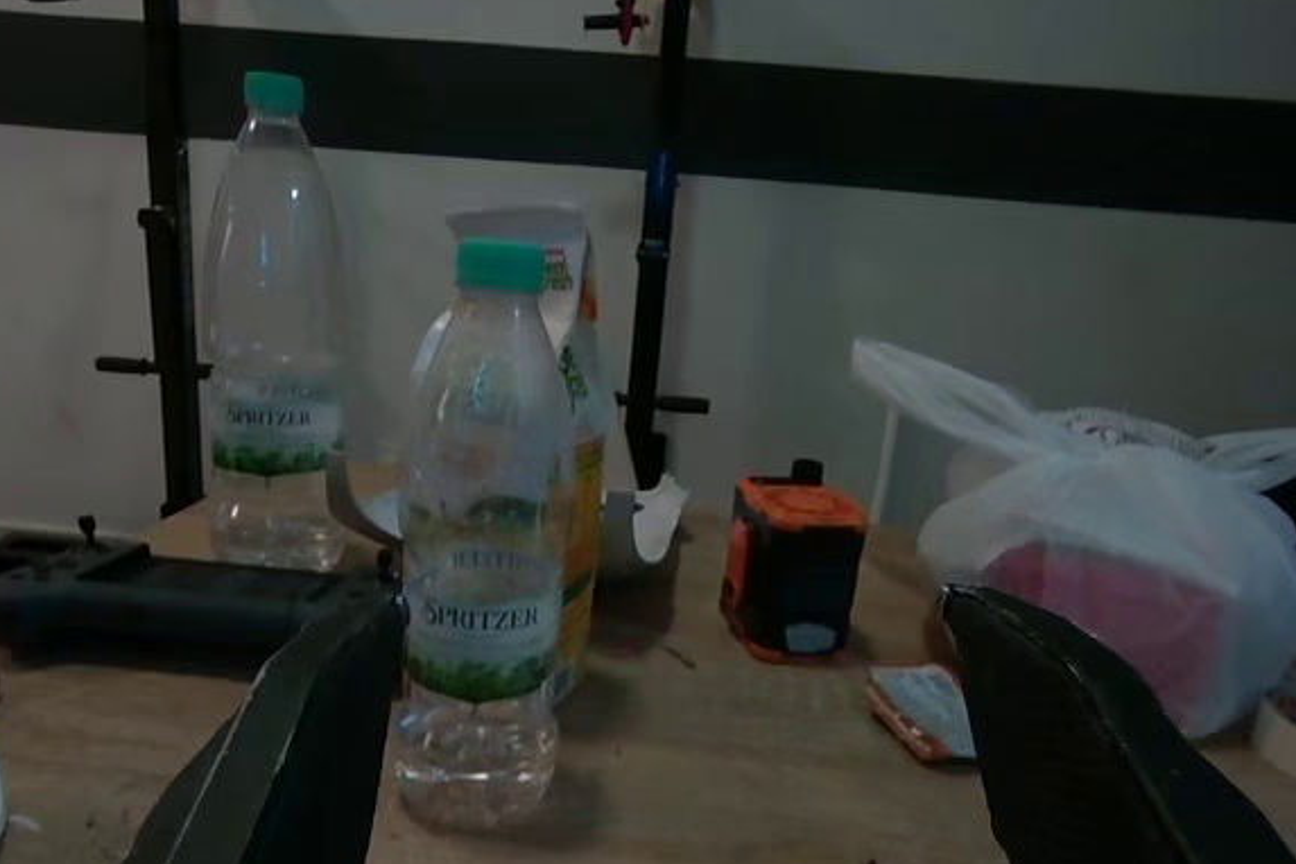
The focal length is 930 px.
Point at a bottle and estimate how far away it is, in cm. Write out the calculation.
Position in the image: (270, 281)
Endpoints: (212, 322), (338, 320)
Span in pixels = sqrt((338 - 212)**2 + (322 - 320)**2) = 126 px
Real span ~ 6.8 cm
Depth = focal length * real span / span in pixels = 930 * 6.8 / 126 = 50.2 cm
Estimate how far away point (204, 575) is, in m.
0.466
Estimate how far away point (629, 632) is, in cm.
52.0
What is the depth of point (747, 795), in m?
0.384
